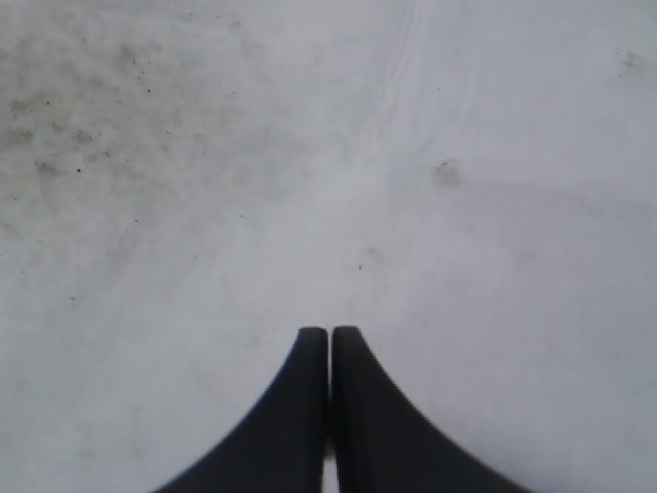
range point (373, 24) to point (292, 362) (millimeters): 282
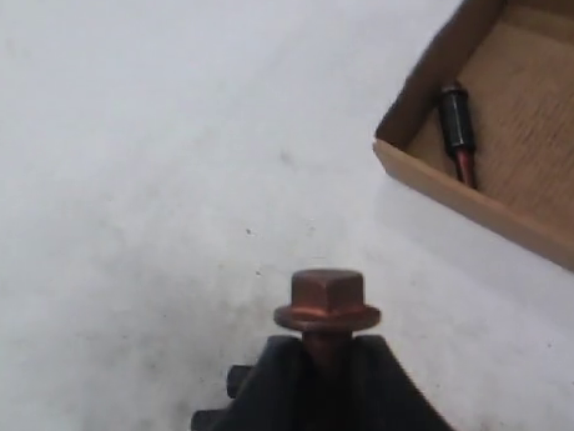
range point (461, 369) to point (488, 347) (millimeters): 18
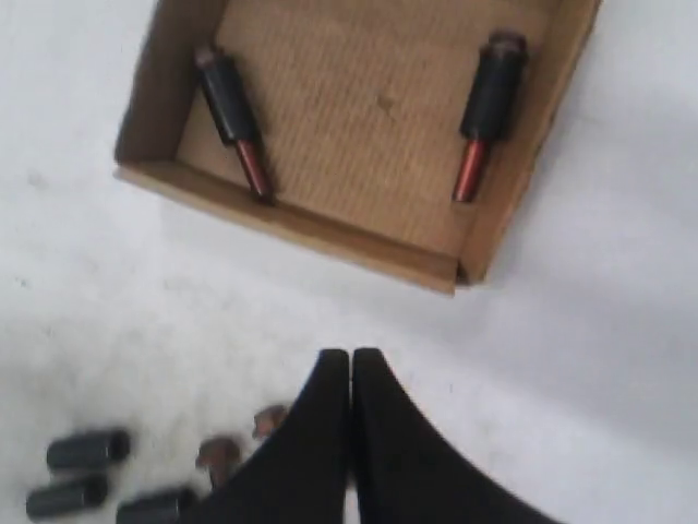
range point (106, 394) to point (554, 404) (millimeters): 216
